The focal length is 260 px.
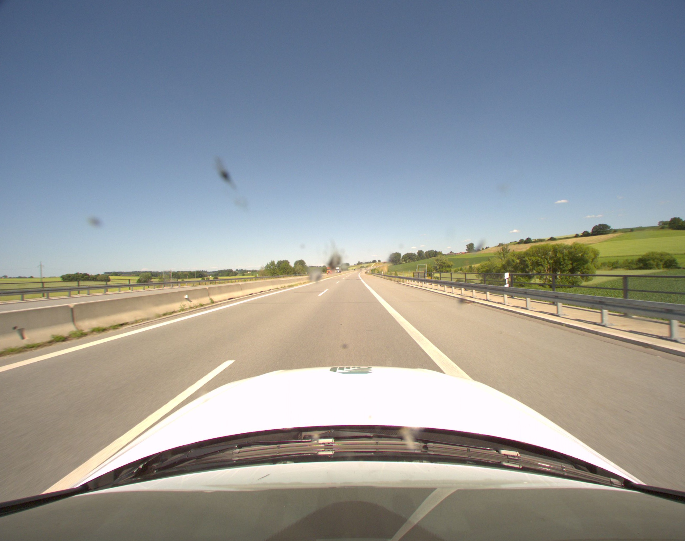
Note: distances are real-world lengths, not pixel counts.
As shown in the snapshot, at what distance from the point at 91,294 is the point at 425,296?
89.5ft

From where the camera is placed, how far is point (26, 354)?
5017 mm

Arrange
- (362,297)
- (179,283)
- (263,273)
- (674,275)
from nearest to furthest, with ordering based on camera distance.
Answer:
1. (674,275)
2. (362,297)
3. (179,283)
4. (263,273)

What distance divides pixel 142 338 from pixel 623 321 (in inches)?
462

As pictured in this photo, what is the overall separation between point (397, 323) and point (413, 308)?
9.68 ft

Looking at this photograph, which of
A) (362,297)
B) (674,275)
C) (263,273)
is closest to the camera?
(674,275)

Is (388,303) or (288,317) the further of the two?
(388,303)

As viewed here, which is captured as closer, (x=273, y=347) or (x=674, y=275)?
(x=273, y=347)

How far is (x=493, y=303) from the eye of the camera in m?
10.6

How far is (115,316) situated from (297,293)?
38.3ft

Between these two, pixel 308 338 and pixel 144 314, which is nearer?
pixel 308 338

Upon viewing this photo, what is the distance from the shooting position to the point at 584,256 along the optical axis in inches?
2818

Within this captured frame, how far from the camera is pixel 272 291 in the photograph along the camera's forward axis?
68.3 ft

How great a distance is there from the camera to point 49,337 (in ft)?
19.0

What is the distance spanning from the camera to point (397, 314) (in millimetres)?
8909

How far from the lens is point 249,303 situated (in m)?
12.9

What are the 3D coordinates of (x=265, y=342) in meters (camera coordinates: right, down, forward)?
(-1.78, 1.58, 5.56)

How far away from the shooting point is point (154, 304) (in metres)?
9.11

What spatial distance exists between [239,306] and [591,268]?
92.7 meters

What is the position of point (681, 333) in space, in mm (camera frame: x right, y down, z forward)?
(6770, 1289, 5190)

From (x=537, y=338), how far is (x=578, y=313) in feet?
11.1

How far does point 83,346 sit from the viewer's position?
551cm

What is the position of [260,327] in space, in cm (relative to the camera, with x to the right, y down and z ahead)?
(-239, 161, 706)
